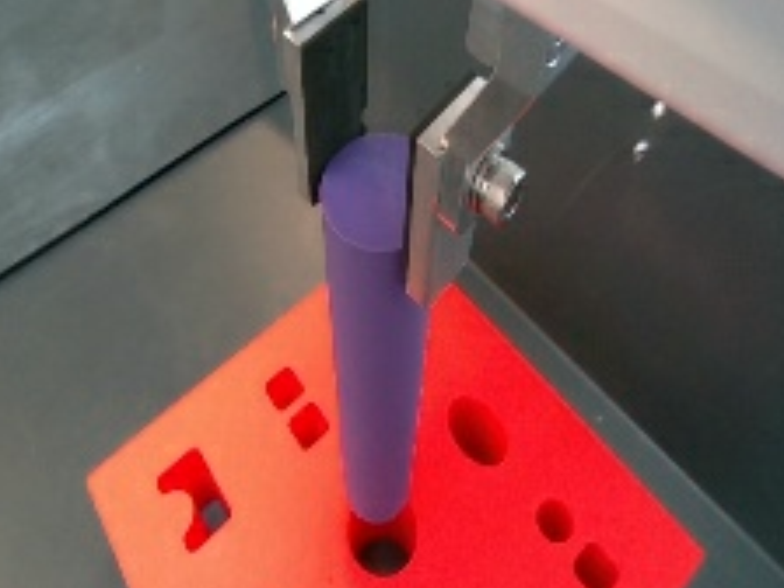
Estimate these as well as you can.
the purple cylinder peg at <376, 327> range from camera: 16.0 cm.
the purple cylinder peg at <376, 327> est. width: 2.8 cm.
